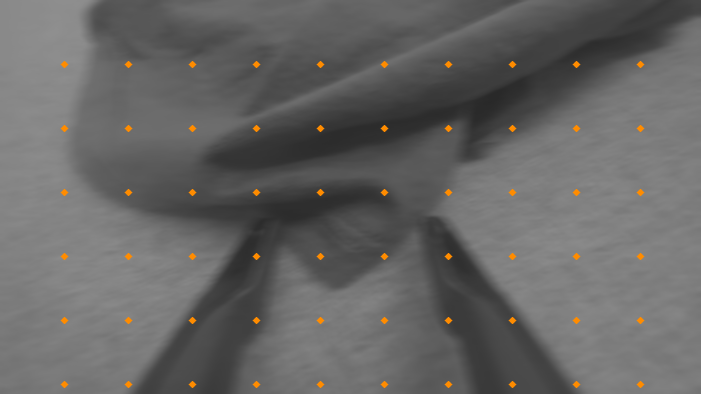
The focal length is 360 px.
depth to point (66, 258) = 11 centimetres
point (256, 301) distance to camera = 8 centimetres
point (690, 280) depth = 11 centimetres
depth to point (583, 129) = 14 centimetres
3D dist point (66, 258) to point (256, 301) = 7 centimetres
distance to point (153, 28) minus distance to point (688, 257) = 5 centimetres
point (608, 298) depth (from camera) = 10 centimetres
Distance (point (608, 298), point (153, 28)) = 20 centimetres
